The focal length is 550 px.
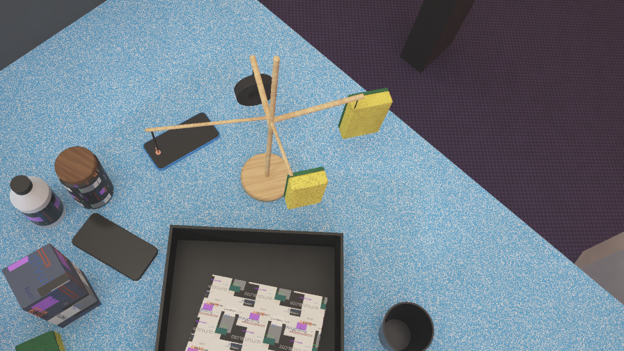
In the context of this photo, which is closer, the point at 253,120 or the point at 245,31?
the point at 253,120

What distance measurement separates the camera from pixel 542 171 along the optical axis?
222.5 centimetres

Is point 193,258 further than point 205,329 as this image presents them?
Yes

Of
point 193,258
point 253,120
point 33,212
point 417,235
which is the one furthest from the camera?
point 417,235

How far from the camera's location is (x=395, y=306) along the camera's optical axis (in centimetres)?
92.5

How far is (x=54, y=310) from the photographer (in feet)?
2.777

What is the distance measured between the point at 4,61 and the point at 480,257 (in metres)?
1.013

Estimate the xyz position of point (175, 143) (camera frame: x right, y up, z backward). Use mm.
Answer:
(-266, 62, -1082)

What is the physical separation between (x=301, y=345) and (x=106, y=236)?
1.333ft

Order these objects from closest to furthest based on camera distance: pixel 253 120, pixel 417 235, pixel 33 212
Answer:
pixel 253 120 < pixel 33 212 < pixel 417 235

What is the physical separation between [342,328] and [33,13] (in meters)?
0.834

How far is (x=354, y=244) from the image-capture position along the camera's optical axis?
104.9cm

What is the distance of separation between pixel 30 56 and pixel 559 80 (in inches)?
82.57

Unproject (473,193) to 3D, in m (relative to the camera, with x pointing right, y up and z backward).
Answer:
(0.327, -0.037, -1.118)

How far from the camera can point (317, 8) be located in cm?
242.4

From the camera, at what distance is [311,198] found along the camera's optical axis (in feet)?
2.854

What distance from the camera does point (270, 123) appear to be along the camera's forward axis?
0.868 metres

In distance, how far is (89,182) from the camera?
3.029 ft

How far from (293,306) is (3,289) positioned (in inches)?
19.68

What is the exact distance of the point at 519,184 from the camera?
2190mm

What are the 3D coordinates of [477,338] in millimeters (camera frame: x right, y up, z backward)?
(300, -295, -1005)

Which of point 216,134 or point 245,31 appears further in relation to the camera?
point 245,31

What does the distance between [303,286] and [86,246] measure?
395mm
